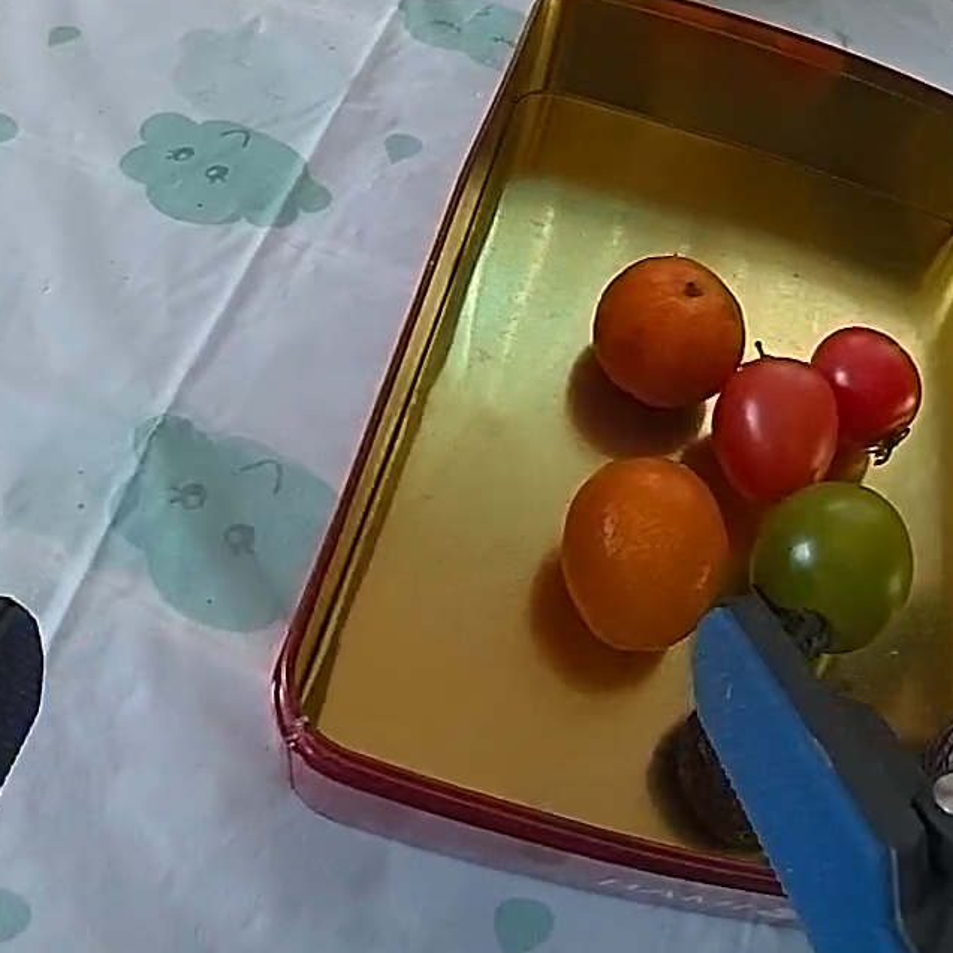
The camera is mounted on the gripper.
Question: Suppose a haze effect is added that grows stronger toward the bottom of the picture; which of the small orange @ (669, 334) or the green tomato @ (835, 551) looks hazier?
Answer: The green tomato

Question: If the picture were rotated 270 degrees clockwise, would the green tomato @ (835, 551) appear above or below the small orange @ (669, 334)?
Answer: Above

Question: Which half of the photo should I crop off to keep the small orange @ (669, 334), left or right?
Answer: Left

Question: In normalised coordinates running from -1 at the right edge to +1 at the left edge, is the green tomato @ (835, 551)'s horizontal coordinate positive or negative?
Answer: Negative

